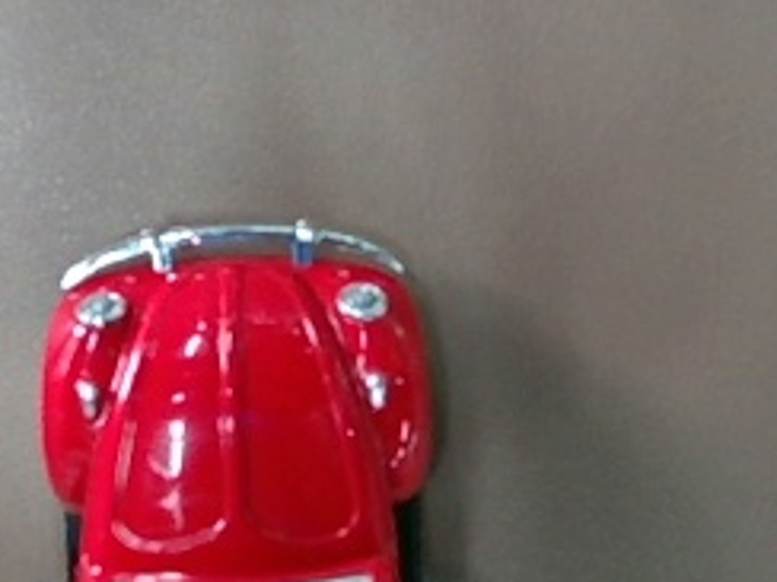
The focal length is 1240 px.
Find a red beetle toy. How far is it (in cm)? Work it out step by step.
Position in the image: (234, 408)
Endpoints: (74, 578), (402, 578)
Size in the image = 402 - 74 = 328 px
Real size ~ 3.6 cm
Distance from the camera = focal length * real size / size in the image = 1240 * 3.6 / 328 = 13.6 cm
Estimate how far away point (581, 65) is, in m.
0.163
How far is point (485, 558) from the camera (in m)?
0.170
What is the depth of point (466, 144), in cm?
16.4
